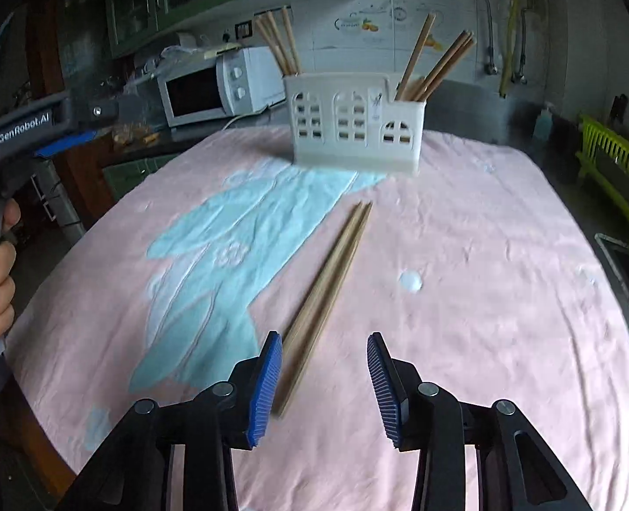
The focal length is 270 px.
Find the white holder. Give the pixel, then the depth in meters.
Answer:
(354, 121), 0.329 meters

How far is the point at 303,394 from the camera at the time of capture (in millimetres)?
156

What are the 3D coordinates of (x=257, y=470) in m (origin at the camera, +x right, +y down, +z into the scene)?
(-0.035, 0.125, 0.118)

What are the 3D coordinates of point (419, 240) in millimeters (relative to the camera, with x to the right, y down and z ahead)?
(104, -16, 253)

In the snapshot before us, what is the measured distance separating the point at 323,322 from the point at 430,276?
10.2cm

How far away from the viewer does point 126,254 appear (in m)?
0.285

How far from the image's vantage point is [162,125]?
100.0 cm

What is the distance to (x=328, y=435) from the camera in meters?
0.134

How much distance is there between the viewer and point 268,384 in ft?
0.288

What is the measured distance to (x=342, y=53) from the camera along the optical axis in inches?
34.47

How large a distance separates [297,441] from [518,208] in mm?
372

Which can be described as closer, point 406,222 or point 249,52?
point 406,222

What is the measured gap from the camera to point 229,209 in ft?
1.072

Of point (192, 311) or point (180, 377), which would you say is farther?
point (192, 311)

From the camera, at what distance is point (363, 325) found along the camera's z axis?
19.0cm

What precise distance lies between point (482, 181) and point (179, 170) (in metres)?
0.540

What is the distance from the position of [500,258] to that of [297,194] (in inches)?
9.78

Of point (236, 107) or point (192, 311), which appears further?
point (236, 107)
